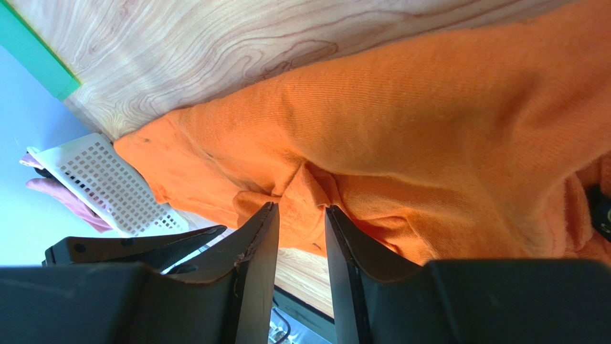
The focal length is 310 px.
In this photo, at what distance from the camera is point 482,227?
0.334 ft

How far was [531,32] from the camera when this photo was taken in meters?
0.059

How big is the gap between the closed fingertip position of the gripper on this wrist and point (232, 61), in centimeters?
8.7

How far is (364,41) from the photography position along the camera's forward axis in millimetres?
109

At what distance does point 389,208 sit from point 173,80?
18.7 centimetres

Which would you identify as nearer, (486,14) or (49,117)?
(486,14)

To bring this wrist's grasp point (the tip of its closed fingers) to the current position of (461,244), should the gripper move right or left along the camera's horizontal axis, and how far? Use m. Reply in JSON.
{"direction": "right", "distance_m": 0.058}

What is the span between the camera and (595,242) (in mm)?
93

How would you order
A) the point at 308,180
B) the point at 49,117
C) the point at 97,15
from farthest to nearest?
the point at 49,117, the point at 97,15, the point at 308,180

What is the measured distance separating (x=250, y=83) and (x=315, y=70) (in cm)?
7.8

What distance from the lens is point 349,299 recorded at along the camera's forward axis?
0.065 meters

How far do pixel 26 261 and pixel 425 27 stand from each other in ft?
3.008

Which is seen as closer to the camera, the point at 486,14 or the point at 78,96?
the point at 486,14

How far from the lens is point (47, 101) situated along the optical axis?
66.9 centimetres

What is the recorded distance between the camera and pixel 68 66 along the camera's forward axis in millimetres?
398

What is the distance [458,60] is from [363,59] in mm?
26

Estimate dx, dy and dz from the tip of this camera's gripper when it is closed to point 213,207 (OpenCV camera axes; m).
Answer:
(-0.110, 0.029, 0.237)

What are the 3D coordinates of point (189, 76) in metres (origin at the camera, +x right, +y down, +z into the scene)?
(-0.077, -0.065, 0.210)

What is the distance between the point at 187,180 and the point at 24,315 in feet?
1.171

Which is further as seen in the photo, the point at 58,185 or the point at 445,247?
the point at 58,185

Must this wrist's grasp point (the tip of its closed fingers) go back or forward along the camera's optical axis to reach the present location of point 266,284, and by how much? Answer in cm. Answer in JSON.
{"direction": "back", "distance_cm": 4.9}

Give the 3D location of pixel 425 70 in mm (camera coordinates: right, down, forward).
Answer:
(29, -24, 72)

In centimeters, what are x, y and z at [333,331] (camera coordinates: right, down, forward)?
(5.4, 27.0, 51.6)

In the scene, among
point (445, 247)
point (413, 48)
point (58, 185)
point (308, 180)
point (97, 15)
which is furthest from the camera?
point (58, 185)

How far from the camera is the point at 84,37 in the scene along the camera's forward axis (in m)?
0.287

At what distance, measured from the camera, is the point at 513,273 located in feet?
0.107

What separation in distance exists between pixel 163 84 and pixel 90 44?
111mm
